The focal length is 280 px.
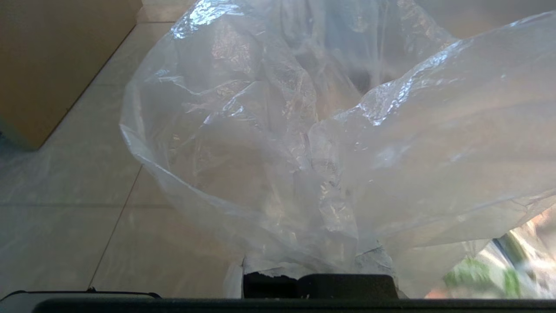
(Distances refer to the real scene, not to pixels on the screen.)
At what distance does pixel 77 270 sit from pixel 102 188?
0.813 feet

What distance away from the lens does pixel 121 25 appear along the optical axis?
146.1 centimetres

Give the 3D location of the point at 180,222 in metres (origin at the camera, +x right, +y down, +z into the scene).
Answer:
(-0.271, 0.180, 0.770)

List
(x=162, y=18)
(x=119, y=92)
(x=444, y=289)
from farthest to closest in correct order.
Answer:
1. (x=162, y=18)
2. (x=119, y=92)
3. (x=444, y=289)

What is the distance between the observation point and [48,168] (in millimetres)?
915

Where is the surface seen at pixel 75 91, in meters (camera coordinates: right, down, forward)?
(-0.835, -0.268, 1.143)

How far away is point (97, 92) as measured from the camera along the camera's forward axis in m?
1.182

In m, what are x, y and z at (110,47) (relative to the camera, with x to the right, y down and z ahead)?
(-0.824, -0.535, 1.368)

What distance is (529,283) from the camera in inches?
20.09

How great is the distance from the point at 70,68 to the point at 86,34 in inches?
7.66

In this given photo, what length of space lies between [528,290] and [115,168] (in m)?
1.077

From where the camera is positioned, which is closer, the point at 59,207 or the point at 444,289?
the point at 444,289

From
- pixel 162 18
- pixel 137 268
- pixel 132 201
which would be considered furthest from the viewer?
pixel 162 18

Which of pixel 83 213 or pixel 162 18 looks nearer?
pixel 83 213

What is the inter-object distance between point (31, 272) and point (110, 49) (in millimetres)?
1076

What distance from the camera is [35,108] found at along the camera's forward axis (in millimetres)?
964

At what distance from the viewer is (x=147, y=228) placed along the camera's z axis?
0.763m

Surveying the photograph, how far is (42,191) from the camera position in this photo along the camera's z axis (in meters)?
0.855

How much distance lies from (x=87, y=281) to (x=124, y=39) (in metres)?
1.281

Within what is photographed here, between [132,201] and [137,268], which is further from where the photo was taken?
[132,201]

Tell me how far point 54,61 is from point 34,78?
0.394 feet

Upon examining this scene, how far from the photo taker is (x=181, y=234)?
748 mm

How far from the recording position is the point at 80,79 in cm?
117.1
